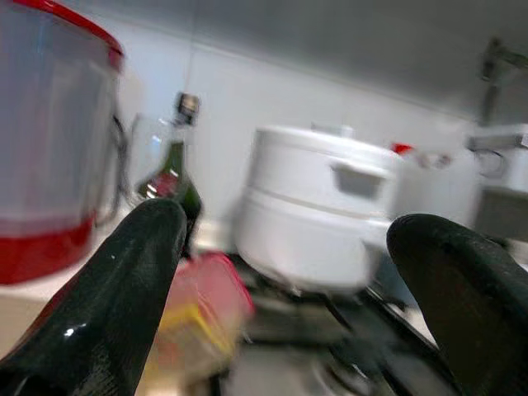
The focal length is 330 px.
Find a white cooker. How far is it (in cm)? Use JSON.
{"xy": [312, 224], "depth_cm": 35.6}
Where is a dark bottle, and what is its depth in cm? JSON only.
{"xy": [171, 181], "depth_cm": 44.0}
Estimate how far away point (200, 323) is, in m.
0.22
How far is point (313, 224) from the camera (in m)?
0.36
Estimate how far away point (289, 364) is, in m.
0.28
